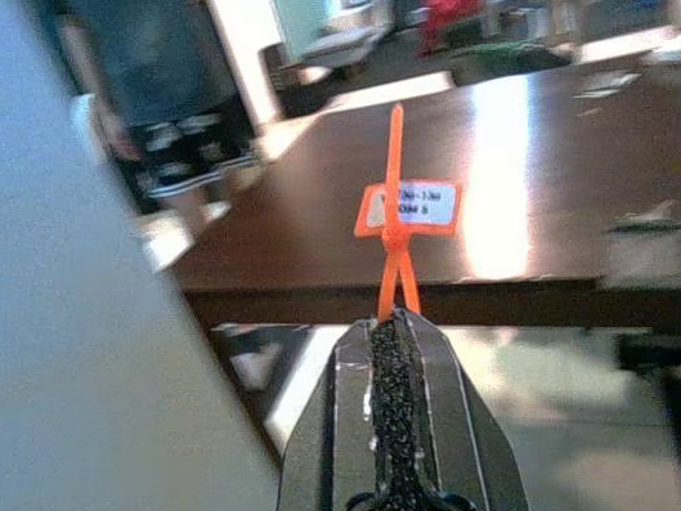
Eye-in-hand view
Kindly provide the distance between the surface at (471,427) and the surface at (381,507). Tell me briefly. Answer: Between the surface at (471,427) and the surface at (381,507), the distance is 1.8 cm.
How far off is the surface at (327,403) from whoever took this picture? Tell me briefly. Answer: The surface at (327,403) appears at a camera distance of 8.0 cm.
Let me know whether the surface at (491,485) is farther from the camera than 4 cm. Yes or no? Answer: yes
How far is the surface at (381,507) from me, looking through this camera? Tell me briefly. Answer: The camera is separated from the surface at (381,507) by 6.4 cm.
